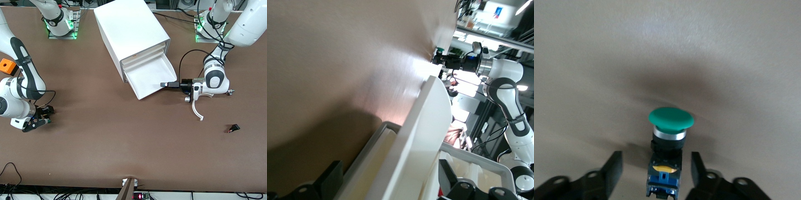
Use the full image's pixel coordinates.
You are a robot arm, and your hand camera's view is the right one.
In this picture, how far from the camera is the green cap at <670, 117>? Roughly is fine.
5 inches
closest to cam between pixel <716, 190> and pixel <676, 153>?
Pixel <716, 190>
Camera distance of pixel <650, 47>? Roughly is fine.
6 inches
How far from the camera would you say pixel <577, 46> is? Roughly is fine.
6 inches
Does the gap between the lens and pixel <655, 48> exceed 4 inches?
Yes
